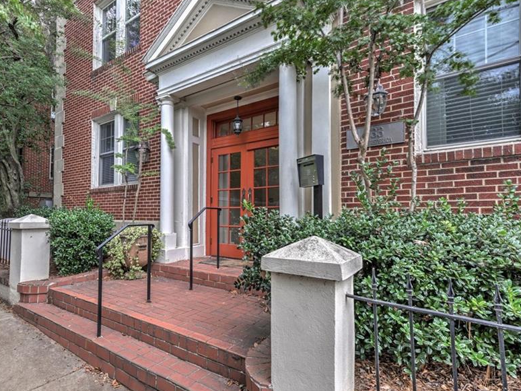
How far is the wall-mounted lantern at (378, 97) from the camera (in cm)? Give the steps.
Endpoints: (380, 82), (374, 117)
Real size ≈ 36.7 cm
Size in pixels = sqrt((380 - 374)^2 + (117 - 82)^2) = 36 px
Focal length ≈ 320 px
Distance from the camera = focal length * real size / size in pixels = 320 * 36.7 / 36 = 326.2 cm
